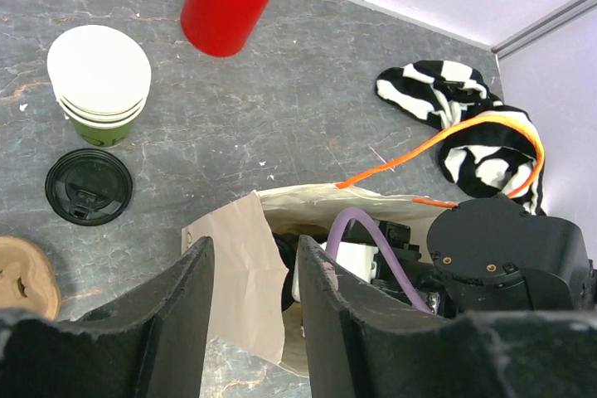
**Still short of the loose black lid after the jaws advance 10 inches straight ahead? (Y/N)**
N

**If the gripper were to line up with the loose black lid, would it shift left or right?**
I'm going with left.

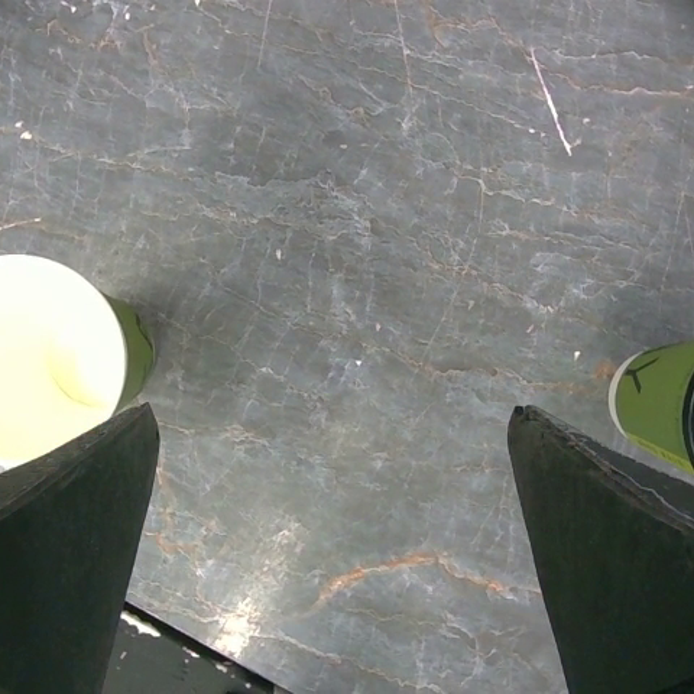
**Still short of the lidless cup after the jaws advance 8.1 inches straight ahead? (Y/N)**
N

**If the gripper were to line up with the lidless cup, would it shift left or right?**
I'm going with left.

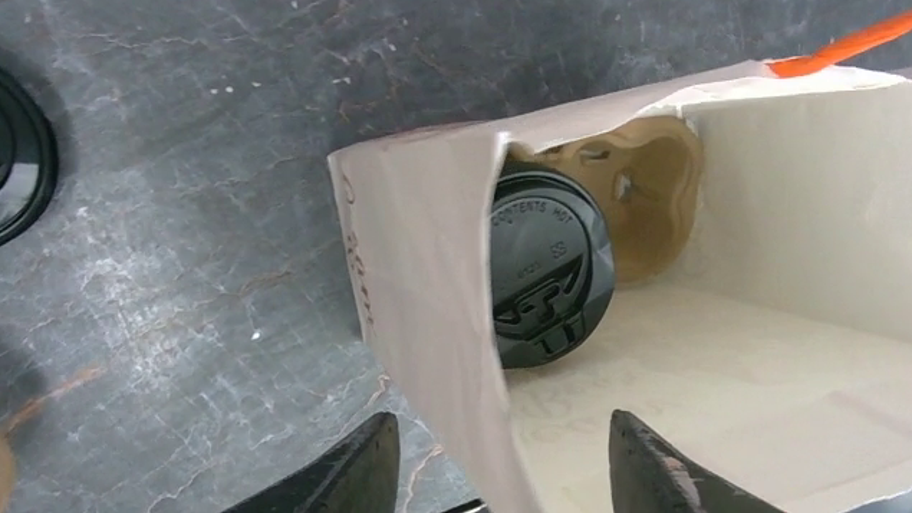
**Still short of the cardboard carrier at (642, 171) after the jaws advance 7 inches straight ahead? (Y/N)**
Y

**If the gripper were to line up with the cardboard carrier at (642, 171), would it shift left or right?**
I'm going with right.

